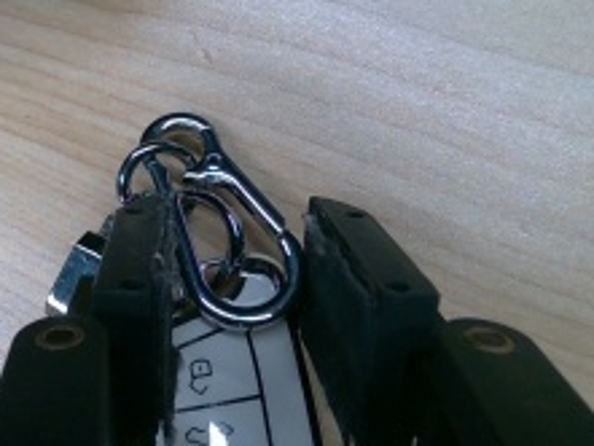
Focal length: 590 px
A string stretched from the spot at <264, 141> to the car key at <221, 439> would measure fifty-nine millimetres.
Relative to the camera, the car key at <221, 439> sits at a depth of ninety-seven millimetres.
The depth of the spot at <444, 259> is one hundred twenty-five millimetres.
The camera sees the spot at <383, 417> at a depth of seventy-eight millimetres.
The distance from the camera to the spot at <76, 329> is sixty-eight millimetres.
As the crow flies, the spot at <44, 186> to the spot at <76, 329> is sixty millimetres.
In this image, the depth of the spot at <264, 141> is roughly one hundred twenty-two millimetres.
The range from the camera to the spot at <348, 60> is one hundred twenty-four millimetres.
